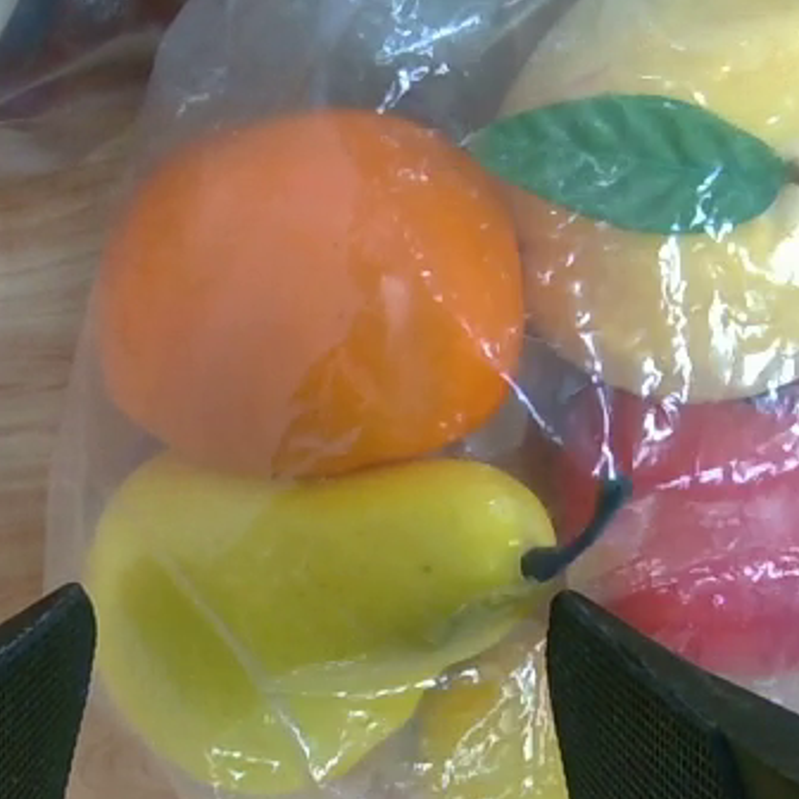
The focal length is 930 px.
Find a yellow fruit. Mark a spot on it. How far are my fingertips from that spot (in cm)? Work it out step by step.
Where the fingertips would meet: at (317, 624), depth ≈ 14.9 cm
Yellow fruit: at (279, 619), depth ≈ 15.2 cm
Forward = object depth - fingertip depth = 15.2 - 14.9 = 0.3 cm
Right of the fingertips ≈ -0.6 cm
Down from the fingertips ≈ 0.0 cm
Straight-line distance = √(forward² + right² + down²) = √(0.3² + (-0.6)² + 0.0²) = 0.7 cm
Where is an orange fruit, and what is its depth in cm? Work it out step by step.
Location: (312, 310)
Opposite edges: (98, 292), (521, 292)
Size in pixels = 521 - 98 = 423 px
True size ≈ 7.2 cm
Depth = focal length · true size / size in pixels = 930 · 7.2 / 423 = 15.8 cm
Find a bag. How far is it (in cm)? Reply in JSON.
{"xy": [612, 258], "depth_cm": 14.6}
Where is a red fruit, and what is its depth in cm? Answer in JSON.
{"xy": [771, 536], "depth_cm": 15.6}
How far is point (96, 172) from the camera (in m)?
0.209
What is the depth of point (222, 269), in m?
0.149
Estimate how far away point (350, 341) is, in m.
0.145
